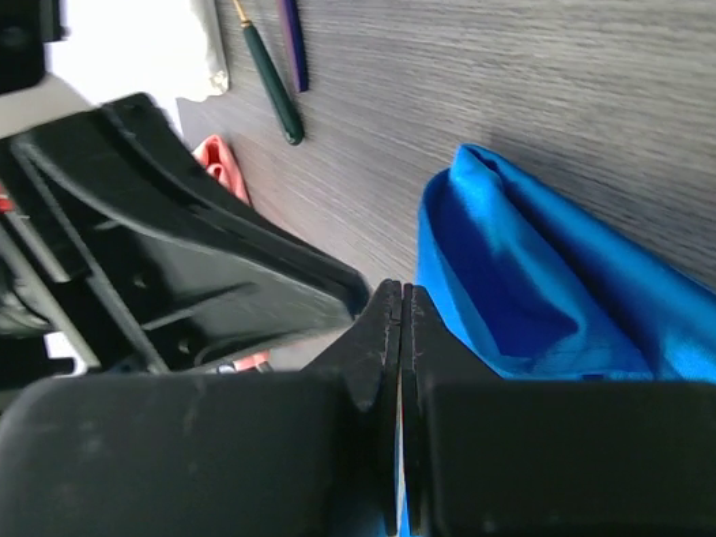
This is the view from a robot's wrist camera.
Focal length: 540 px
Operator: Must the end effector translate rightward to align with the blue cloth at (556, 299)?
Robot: Yes.
